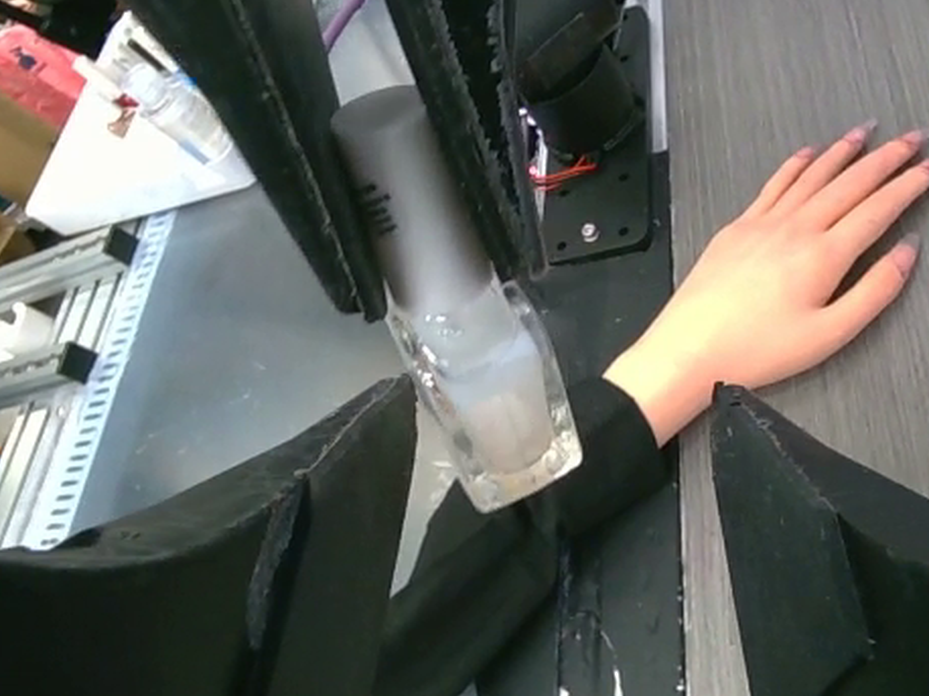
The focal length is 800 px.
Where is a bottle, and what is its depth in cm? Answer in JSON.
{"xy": [473, 343], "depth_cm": 11.5}
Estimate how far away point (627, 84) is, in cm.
48.5
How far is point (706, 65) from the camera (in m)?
0.51
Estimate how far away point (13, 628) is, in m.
0.05
